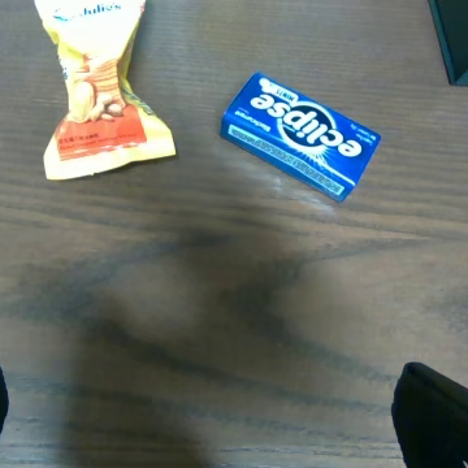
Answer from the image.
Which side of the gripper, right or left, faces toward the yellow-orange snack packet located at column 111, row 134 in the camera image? left
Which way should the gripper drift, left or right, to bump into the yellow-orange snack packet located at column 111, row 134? left
